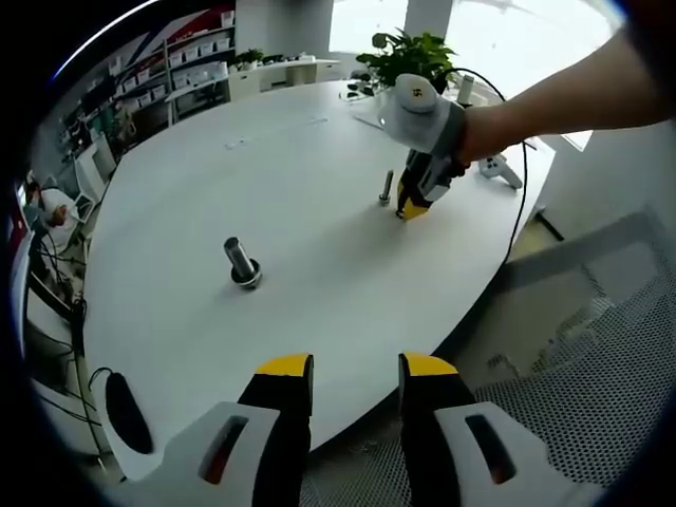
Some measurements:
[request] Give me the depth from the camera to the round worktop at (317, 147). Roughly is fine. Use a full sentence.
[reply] The round worktop at (317, 147) sits 0.45 m from the camera.
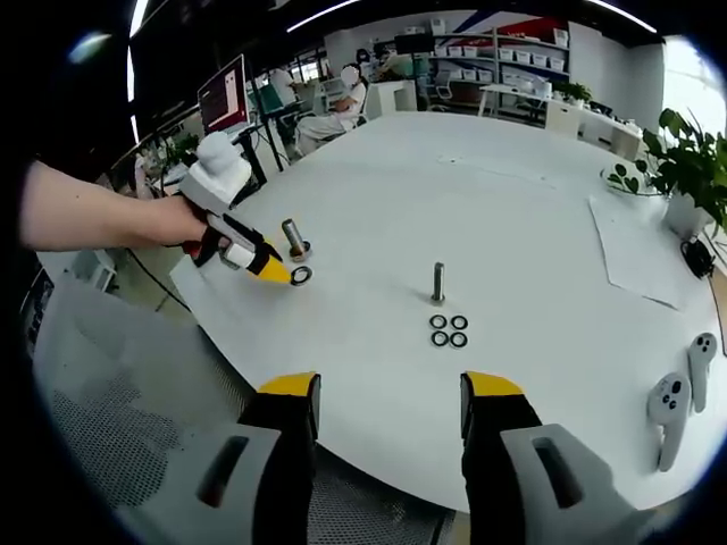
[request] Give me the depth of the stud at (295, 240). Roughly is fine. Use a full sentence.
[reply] The stud at (295, 240) sits 0.34 m from the camera.
